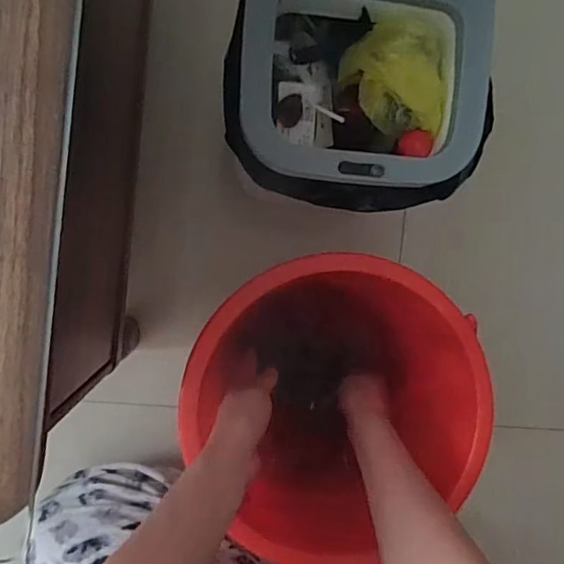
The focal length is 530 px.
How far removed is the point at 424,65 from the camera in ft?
1.554

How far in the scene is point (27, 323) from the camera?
253mm

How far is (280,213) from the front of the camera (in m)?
0.884

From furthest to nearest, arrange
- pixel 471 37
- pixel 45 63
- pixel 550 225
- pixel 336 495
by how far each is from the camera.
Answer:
pixel 550 225, pixel 336 495, pixel 471 37, pixel 45 63

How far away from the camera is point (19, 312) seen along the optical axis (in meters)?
0.252

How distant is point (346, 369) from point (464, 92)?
333 millimetres

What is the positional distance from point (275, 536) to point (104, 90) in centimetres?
48.9

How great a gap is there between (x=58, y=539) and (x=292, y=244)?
1.796ft

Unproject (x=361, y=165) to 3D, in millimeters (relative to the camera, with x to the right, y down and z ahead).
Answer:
(69, -100, 456)

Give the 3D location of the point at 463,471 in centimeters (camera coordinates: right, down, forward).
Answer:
(17.7, 18.4, 51.2)

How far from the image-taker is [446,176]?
0.473 m

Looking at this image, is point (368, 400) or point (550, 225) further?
point (550, 225)

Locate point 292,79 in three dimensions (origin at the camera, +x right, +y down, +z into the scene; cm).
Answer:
(1.0, -19.3, 50.4)

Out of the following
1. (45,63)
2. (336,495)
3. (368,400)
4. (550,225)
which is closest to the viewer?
(45,63)

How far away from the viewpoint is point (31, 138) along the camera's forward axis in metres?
0.250

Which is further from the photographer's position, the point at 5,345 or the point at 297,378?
the point at 297,378

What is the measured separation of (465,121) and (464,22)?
0.085 m

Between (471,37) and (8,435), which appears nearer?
(8,435)

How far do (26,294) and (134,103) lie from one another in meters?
0.341

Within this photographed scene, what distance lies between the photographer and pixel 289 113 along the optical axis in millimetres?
493

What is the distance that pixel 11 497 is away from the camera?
0.255 metres

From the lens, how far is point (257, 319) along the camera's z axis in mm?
589
